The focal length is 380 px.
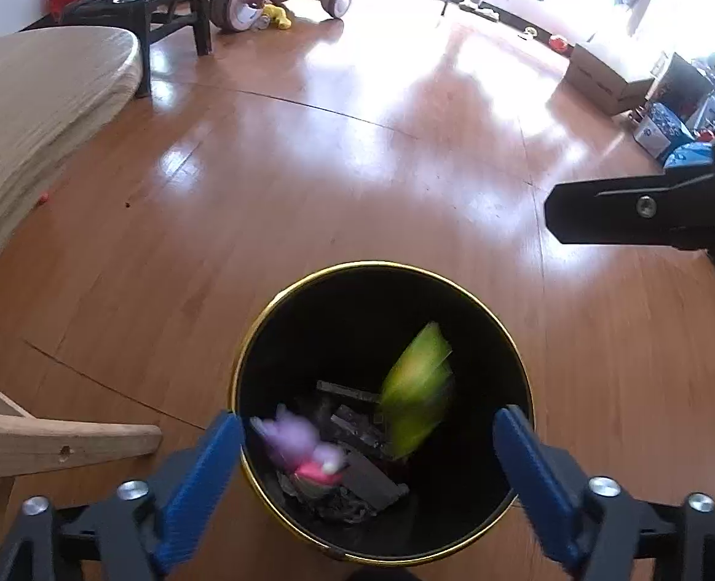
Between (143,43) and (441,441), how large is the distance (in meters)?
1.088

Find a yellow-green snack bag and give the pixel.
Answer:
(417, 387)

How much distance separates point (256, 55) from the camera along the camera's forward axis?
1023 mm

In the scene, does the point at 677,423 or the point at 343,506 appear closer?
the point at 343,506

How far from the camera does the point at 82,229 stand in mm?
563

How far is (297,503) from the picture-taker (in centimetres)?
36.0

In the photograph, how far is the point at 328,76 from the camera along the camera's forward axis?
100.4cm

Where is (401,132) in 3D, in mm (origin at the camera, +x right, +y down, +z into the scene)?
(109, -402, 896)

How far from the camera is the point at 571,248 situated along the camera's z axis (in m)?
0.801

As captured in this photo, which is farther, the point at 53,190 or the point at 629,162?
the point at 629,162

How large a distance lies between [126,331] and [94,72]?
465 mm

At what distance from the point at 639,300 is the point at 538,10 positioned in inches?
99.05

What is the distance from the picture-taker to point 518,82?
138.7 centimetres

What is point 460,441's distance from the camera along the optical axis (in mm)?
369

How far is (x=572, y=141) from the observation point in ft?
3.841

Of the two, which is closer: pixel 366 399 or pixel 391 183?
pixel 366 399

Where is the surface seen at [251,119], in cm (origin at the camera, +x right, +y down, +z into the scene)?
(-25.4, -41.1, 81.4)

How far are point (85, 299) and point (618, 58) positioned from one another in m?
2.495
